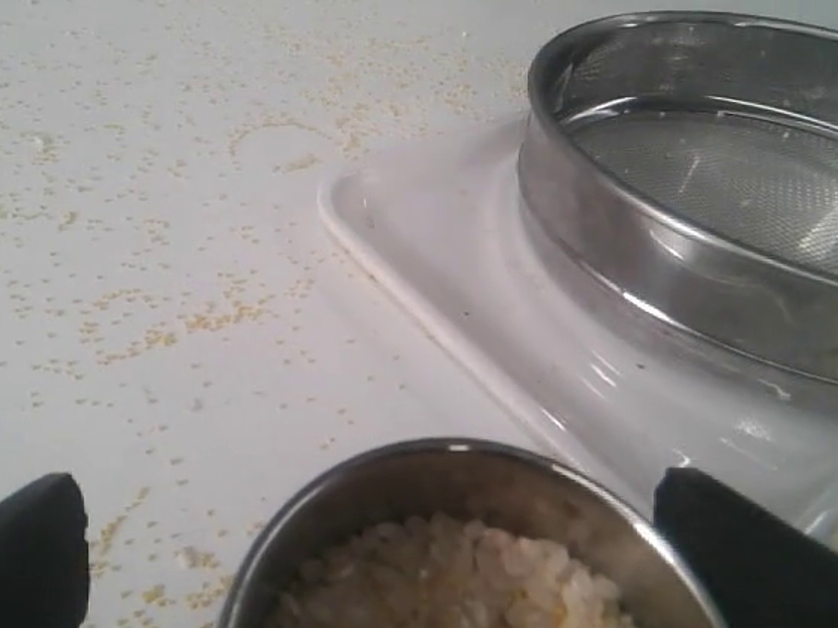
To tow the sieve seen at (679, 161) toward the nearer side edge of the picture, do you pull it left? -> No.
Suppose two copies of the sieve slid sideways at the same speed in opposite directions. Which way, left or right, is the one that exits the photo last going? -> Left.
